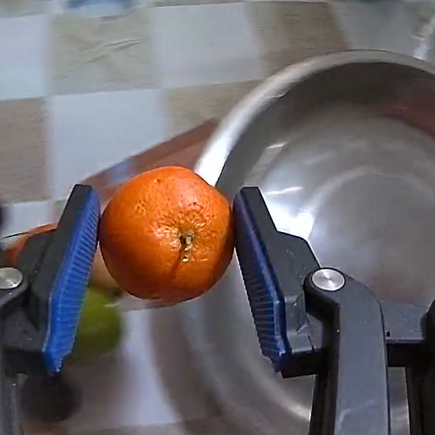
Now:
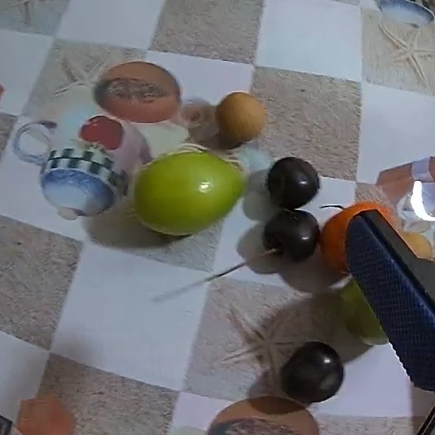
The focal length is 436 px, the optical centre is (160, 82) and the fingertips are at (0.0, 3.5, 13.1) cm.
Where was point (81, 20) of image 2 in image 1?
out of view
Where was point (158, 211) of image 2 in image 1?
out of view
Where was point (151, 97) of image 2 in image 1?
out of view
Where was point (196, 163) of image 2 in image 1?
out of view
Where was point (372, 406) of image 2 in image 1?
[130, 416]
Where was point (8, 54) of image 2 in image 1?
out of view
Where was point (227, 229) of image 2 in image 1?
out of view
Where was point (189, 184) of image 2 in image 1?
out of view
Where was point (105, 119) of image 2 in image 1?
out of view
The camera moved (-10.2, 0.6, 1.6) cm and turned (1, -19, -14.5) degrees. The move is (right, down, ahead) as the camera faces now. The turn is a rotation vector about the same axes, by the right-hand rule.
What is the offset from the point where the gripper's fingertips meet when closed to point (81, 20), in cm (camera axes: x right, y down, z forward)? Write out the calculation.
In image 1: out of view, so can't triangulate
Depth by eye: about 29.2 cm
Right of the camera = (x - centre x) * depth / focal length = (81 - 160) * 29.2 / 436 = -5.3 cm
Down from the camera = (y - centre y) * depth / focal length = (20 - 82) * 29.2 / 436 = -4.2 cm
From the fingertips = (right, down, depth) - fingertips = (-5.3, -4.2, 29.2) - (0.0, 3.5, 13.1) = (-5.3, -7.7, 16.1) cm
Between the fingers? no
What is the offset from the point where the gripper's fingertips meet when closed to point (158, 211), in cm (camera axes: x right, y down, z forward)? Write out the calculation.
In image 1: out of view, so can't triangulate
Depth by eye: about 18.9 cm
Right of the camera: about -0.1 cm
Down from the camera: about 5.8 cm
From the fingertips = (right, down, depth) - fingertips = (-0.1, 5.8, 18.9) - (0.0, 3.5, 13.1) = (-0.1, 2.3, 5.8) cm
Between the fingers? no
